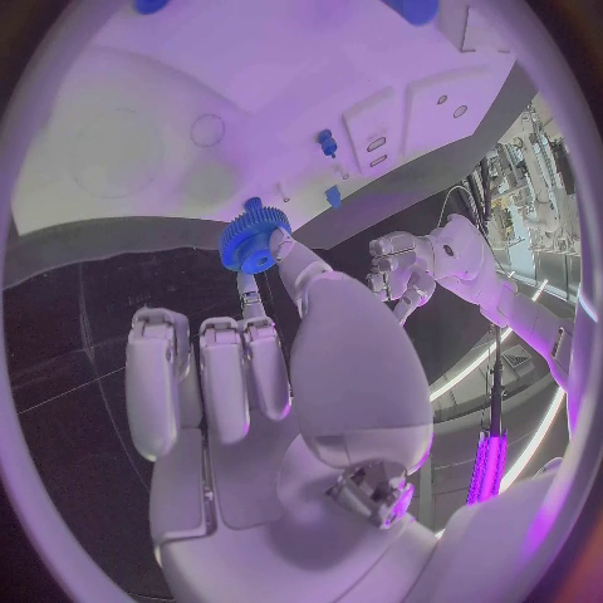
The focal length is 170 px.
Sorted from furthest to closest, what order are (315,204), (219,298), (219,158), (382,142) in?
(219,298) > (315,204) > (382,142) > (219,158)

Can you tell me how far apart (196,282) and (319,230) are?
494 mm

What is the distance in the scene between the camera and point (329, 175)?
19.7 cm

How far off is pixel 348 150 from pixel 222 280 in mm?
646

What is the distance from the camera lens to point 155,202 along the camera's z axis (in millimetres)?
106

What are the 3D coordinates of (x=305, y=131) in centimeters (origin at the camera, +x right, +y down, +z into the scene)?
(0.8, -11.6, 11.7)

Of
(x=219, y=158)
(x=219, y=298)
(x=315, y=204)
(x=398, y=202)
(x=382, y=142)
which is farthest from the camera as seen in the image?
(x=219, y=298)

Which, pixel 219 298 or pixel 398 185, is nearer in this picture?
pixel 398 185

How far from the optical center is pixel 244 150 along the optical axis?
4.38 inches

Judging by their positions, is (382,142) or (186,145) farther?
(382,142)

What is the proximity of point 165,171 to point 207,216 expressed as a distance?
3.26 inches

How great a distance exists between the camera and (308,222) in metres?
0.337

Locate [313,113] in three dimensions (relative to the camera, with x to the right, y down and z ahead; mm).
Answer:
(13, -117, 101)

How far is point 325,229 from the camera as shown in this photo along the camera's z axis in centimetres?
43.0

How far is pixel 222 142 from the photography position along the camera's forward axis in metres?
0.095

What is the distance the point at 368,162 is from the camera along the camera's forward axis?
0.577 feet

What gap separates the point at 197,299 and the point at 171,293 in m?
0.111

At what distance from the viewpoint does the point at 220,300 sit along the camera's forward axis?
68.7 cm

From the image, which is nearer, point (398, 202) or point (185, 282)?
point (398, 202)

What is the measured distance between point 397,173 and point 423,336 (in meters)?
1.085

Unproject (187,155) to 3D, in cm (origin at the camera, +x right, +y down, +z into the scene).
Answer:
(-7.7, -8.3, 8.8)

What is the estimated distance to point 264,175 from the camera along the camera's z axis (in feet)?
0.498

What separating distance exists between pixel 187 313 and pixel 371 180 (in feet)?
2.254
